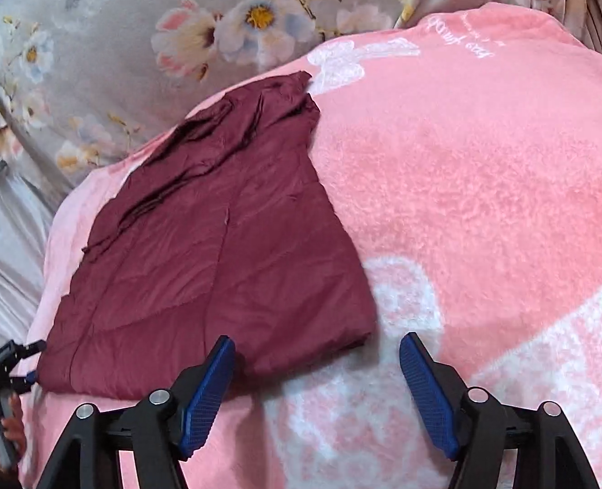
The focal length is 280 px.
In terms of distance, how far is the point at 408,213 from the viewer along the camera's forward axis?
0.155m

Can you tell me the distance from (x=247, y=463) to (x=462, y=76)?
404 mm

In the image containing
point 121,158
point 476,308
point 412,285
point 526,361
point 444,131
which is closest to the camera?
point 526,361

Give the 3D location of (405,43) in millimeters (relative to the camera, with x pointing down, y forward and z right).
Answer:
(-409, 426, 198)

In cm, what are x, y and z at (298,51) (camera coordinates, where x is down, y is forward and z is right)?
(-46.7, 55.9, -1.4)

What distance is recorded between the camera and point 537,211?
0.362 ft

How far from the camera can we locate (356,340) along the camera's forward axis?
0.113m

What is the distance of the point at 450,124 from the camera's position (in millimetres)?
196

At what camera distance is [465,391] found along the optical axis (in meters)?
0.064

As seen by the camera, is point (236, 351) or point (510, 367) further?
point (236, 351)

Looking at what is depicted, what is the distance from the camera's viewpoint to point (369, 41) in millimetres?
473

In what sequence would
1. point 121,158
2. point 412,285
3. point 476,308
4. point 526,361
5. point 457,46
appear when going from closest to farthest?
point 526,361
point 476,308
point 412,285
point 457,46
point 121,158

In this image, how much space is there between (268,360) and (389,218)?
0.104 m

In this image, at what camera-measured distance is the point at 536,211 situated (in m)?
0.111

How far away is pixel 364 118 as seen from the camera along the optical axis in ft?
0.861

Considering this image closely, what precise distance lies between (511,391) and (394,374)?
0.051 meters

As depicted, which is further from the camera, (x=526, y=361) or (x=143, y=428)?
(x=526, y=361)

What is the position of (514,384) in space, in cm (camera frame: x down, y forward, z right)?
(5.2, 7.4, 8.2)

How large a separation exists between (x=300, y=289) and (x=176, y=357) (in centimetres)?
8.1

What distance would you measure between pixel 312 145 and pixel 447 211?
0.168 m

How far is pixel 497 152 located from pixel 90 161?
103.9cm

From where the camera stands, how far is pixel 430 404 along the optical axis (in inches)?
2.77
